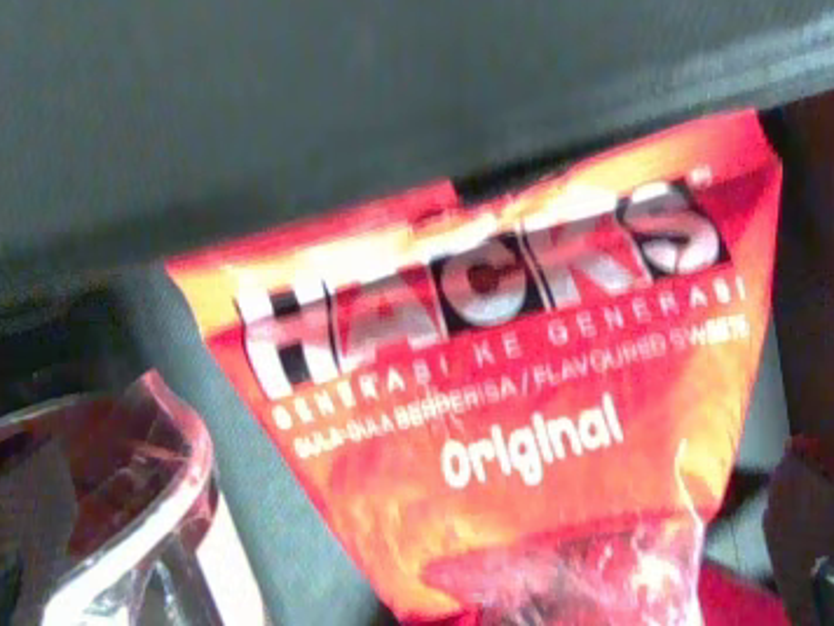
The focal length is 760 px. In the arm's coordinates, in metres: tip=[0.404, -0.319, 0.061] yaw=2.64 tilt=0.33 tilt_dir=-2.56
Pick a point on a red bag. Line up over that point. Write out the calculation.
Red bag: at (488, 355)
Going straight down, the gripper lands at: (373, 361)
Error right in the picture ≈ 0.020 m
Error up in the picture ≈ 0.001 m
Picture right, in the arm's axes = (cos(yaw), sin(yaw)) = (cos(2.64), sin(2.64)) = (-0.877, 0.481)
Picture up, in the arm's axes = (-sin(yaw), cos(yaw)) = (-0.481, -0.877)
Move = error right × picture right + error up × picture up = 0.020 × (-0.877, 0.481) + 0.001 × (-0.481, -0.877) = (-0.018, 0.009) m
New position = tip + move = (0.404, -0.319) + (-0.018, 0.009) = (0.386, -0.310) m
Distance to move = √((-0.018)² + 0.009²) = 0.02012 m
Already lined up (within 0.02 m)? 0.02012 ≥ 0.02, so no
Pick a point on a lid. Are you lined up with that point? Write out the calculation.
Lid: at (76, 29)
Going straight down, the gripper lands at: (373, 361)
Error right in the picture ≈ -0.035 m
Error up in the picture ≈ 0.053 m
Picture right, in the arm's axes = (cos(yaw), sin(yaw)) = (cos(2.64), sin(2.64)) = (-0.877, 0.481)
Picture up, in the arm's axes = (-sin(yaw), cos(yaw)) = (-0.481, -0.877)
Move = error right × picture right + error up × picture up = -0.035 × (-0.877, 0.481) + 0.053 × (-0.481, -0.877) = (0.005, -0.063) m
New position = tip + move = (0.404, -0.319) + (0.005, -0.063) = (0.409, -0.382) m
Distance to move = √(0.005² + (-0.063)²) = 0.063 m
Lined up (within 0.02 m)? 0.063 ≥ 0.02, so no
